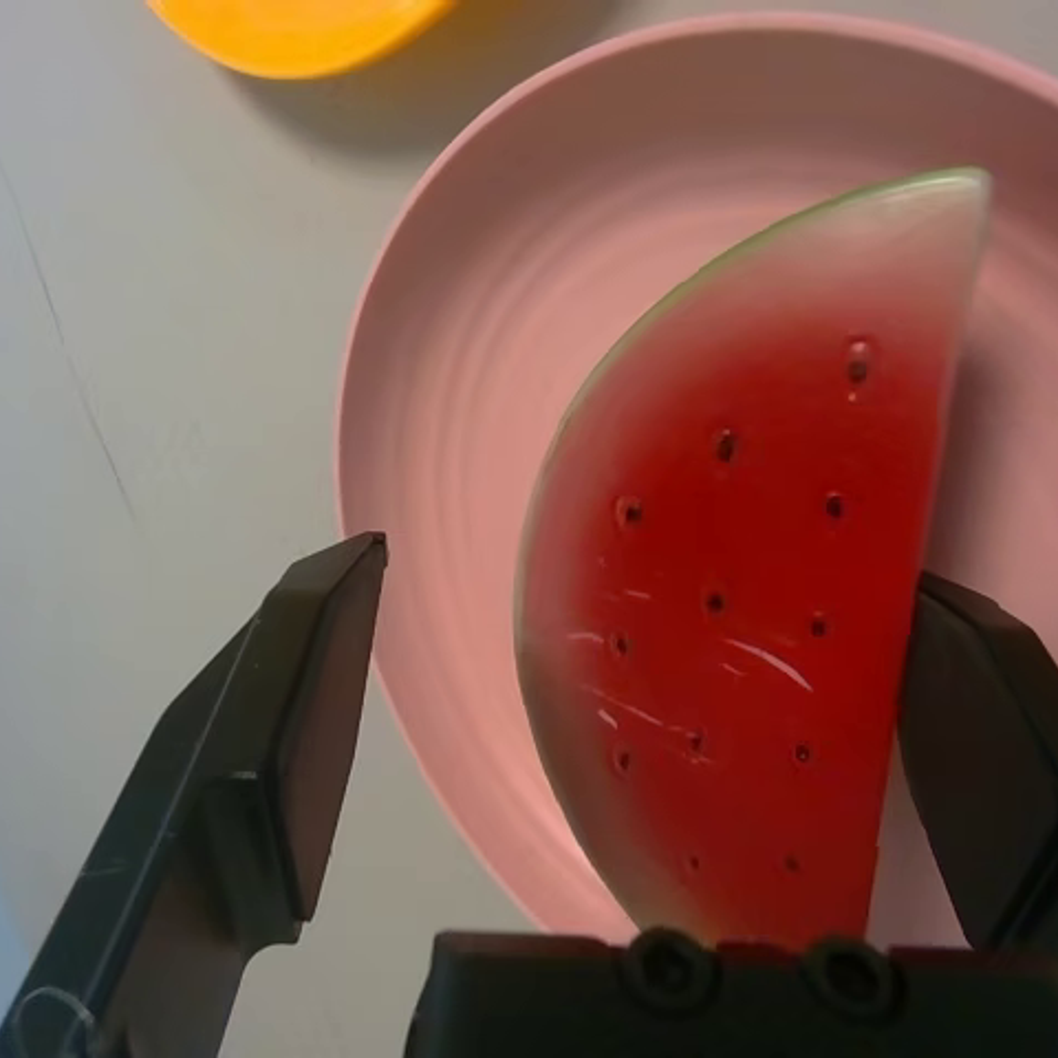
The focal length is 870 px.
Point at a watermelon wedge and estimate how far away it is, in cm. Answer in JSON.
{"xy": [730, 505], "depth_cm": 12.2}
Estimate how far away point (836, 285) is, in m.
0.109
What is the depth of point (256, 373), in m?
0.261
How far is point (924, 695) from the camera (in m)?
0.112
